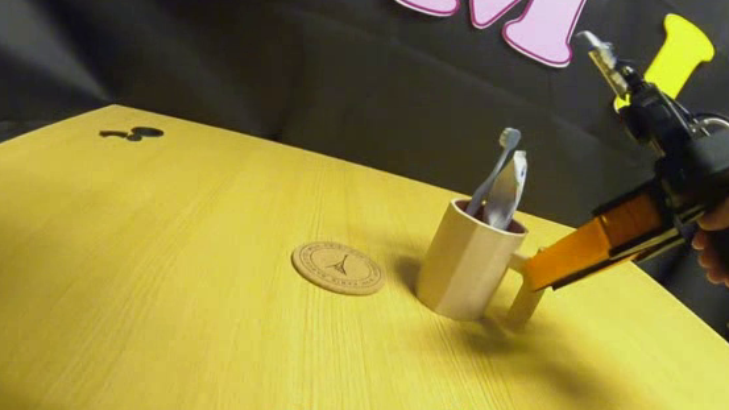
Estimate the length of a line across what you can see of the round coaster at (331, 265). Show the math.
True size ≈ 9.1 cm
Edge pixels: (292, 252), (382, 282)
Apparent size = √((382 - 292)² + (282 - 252)²) = 95 px
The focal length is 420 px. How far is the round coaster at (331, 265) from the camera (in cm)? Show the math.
Distance from the camera = focal length × true size / apparent size = 420 × 9.1 / 95 = 40.2 cm
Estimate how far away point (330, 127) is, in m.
0.725
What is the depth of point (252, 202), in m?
0.474
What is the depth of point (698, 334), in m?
0.559
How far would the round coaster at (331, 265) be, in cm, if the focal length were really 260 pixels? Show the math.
Distance from the camera = focal length × true size / apparent size = 260 × 9.1 / 95 = 24.9 cm
